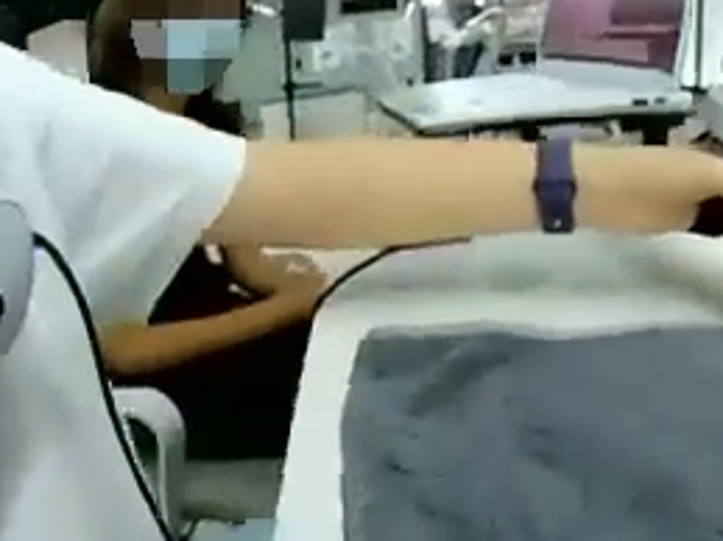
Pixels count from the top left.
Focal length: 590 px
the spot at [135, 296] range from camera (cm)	35.8
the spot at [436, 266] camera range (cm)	48.5
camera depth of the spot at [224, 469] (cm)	82.7
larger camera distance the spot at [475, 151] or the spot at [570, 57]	spot at [570, 57]
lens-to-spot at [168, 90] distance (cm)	78.4
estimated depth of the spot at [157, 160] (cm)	33.9
